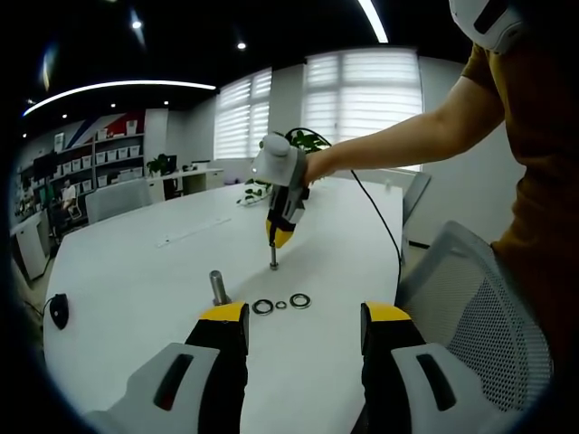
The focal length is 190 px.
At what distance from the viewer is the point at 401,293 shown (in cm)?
33.9

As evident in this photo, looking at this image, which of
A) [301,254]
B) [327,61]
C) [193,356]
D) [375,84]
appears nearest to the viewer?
[193,356]

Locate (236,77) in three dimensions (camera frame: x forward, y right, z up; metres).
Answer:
(2.930, -1.284, 2.924)

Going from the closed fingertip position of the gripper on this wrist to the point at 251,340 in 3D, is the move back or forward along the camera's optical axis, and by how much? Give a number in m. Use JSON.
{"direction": "forward", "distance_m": 0.102}

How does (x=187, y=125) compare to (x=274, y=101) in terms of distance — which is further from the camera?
(x=187, y=125)

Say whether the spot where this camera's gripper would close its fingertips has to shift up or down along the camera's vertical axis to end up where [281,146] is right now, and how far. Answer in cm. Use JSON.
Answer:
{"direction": "up", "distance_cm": 16.3}

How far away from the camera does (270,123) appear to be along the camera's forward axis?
276.2cm

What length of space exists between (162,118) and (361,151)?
16.276 ft

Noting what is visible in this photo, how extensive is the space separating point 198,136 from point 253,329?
489.5 cm

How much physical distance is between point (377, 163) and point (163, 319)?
437 mm

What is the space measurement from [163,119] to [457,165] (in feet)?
18.183

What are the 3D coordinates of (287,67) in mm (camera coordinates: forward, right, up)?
(2327, -200, 2452)

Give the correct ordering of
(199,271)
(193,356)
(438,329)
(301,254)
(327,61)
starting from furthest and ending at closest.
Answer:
(327,61) → (301,254) → (199,271) → (438,329) → (193,356)

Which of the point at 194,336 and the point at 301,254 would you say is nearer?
the point at 194,336

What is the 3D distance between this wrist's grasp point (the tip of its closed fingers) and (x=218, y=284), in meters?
0.186

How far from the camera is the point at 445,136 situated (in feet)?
0.728

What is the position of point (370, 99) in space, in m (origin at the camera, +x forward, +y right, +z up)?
(1.928, 0.882, 1.514)

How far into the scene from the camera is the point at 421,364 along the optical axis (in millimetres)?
45

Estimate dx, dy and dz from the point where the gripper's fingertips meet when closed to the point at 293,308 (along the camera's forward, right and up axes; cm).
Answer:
(16.7, -1.3, -8.1)

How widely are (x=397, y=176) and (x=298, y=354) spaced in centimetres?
225.0

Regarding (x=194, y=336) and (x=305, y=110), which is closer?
(x=194, y=336)

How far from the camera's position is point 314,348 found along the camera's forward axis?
8.31 inches

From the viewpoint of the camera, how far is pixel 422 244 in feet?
6.460

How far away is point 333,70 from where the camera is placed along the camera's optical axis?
80.03 inches

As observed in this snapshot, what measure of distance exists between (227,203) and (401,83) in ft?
7.793

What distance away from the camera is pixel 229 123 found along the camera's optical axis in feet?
10.949

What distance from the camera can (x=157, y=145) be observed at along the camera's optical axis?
3.254 metres
